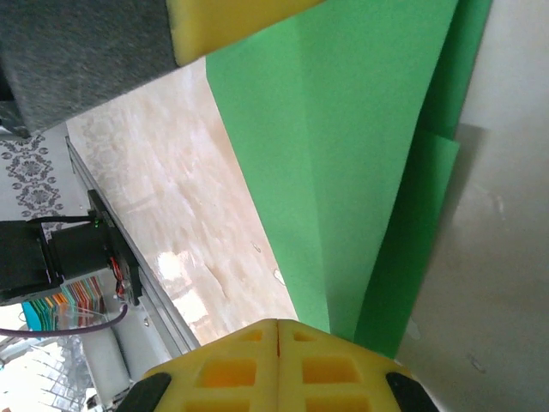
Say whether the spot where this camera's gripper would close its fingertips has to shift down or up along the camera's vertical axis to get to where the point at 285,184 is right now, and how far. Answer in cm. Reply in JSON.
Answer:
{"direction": "up", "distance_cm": 4.3}

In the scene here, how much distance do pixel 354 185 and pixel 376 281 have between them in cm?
2.6

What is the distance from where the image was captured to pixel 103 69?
58 millimetres

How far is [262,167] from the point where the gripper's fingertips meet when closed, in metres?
0.06

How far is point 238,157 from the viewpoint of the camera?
13.1 centimetres

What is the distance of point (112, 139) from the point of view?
1.008 ft

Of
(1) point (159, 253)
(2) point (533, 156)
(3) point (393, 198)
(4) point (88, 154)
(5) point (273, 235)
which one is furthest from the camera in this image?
(4) point (88, 154)

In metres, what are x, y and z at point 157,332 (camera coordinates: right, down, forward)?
(-0.122, 0.128, 0.349)

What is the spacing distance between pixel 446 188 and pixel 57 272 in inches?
17.09

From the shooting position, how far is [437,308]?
7.6cm

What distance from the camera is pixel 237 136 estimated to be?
127 mm

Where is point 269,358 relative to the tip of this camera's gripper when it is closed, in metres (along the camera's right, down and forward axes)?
(-0.002, -0.005, -0.024)

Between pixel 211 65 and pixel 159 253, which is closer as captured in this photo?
pixel 211 65

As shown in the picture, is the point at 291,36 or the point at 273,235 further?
the point at 273,235

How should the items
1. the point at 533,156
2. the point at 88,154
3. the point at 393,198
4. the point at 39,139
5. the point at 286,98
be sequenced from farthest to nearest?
1. the point at 39,139
2. the point at 88,154
3. the point at 286,98
4. the point at 393,198
5. the point at 533,156

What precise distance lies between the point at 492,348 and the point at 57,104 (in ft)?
0.32

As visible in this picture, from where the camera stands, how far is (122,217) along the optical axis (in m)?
0.36

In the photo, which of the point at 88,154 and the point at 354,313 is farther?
the point at 88,154

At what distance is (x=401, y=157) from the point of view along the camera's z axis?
0.235 feet

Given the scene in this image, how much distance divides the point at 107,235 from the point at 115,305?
343 mm

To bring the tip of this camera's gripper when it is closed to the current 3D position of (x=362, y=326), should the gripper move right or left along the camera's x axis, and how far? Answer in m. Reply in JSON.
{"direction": "right", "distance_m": 0.024}

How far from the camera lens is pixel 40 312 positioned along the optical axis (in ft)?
2.44

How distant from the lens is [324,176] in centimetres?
9.3

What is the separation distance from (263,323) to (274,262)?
4.4 cm

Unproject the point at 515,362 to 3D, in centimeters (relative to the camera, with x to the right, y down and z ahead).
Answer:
(4.7, 3.0, 6.5)

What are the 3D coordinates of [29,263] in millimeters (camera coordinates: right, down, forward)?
(-262, 57, 357)

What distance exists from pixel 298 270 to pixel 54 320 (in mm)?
840
